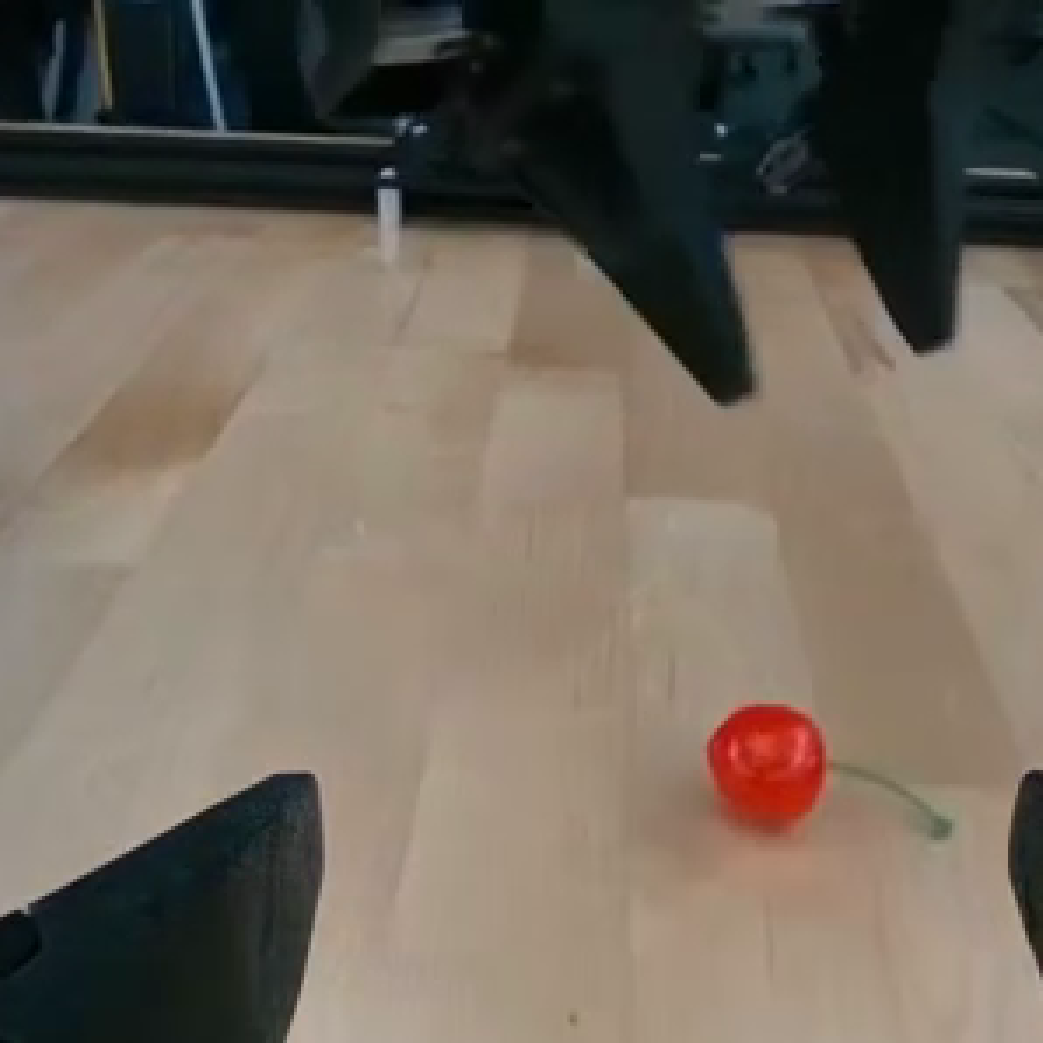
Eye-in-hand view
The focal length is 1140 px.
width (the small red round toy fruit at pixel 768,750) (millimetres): 24
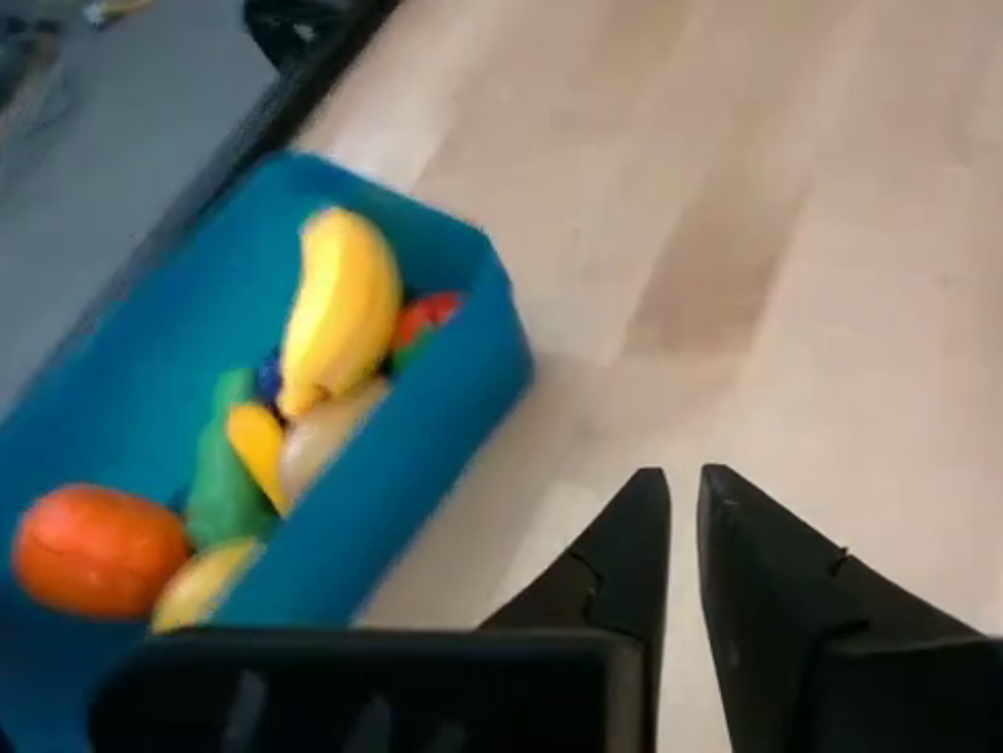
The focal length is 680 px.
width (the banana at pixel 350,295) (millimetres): 34
